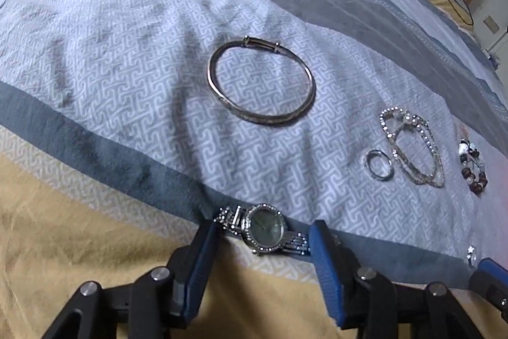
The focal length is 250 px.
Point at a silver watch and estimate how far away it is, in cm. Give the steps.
Location: (263, 229)
Edge pixels: (251, 251), (279, 210)
Apparent span = √((279 − 251)² + (251 − 210)²) = 50 px
Physical span ≈ 2.3 cm
Distance = focal length × physical span / apparent span = 250 × 2.3 / 50 = 11.5 cm
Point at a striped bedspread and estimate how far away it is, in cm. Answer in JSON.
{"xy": [113, 58], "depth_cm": 12.1}
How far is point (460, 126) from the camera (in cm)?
22.8
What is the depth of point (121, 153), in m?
0.10
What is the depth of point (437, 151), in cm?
18.3
